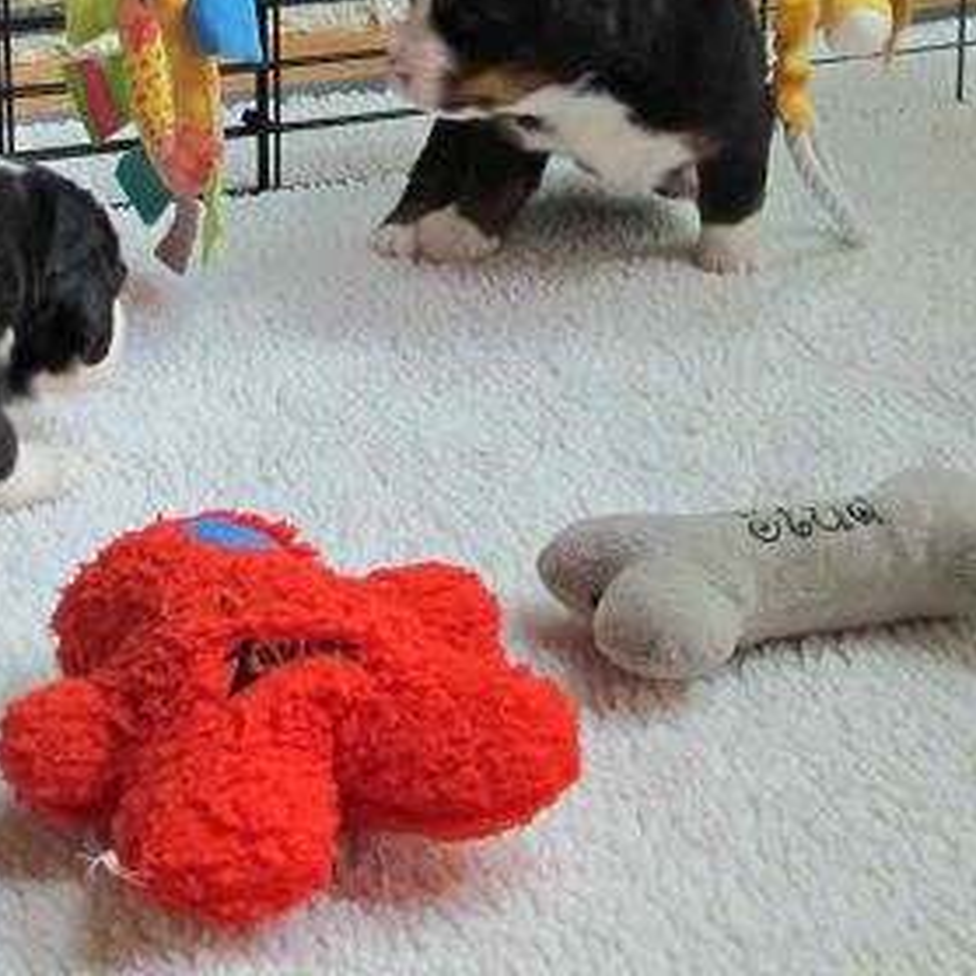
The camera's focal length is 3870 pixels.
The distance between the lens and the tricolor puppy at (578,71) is 175 centimetres.
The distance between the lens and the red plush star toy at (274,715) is 130 centimetres.
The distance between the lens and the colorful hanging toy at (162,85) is 170 centimetres.
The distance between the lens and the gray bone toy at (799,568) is 144 centimetres.
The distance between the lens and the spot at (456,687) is 131 centimetres.
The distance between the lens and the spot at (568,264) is 184 centimetres.
